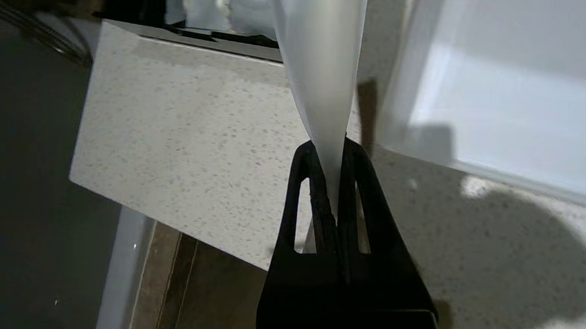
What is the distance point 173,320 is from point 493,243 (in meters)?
0.69

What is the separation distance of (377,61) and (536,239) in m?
0.17

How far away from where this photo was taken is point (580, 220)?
209 mm

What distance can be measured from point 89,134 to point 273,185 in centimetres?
23.0

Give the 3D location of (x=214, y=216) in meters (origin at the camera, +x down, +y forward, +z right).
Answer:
(0.049, 0.312, -0.072)

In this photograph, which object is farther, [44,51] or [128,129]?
[44,51]

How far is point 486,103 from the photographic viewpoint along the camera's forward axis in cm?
23.4

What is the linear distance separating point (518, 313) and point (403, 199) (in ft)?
0.35

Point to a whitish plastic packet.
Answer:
(322, 55)

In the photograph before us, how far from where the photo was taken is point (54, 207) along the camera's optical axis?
99.6 centimetres

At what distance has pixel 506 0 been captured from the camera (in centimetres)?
22.6

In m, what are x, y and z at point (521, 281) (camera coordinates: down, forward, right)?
(0.079, 0.220, 0.155)

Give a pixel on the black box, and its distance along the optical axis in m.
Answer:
(229,38), 0.248 m

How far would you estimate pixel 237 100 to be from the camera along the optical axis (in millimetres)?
302

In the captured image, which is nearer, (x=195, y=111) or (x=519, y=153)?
(x=519, y=153)

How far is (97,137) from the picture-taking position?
369mm

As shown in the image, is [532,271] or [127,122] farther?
[127,122]

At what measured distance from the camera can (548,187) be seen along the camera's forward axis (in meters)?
0.22

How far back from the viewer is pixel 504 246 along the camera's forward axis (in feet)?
0.74
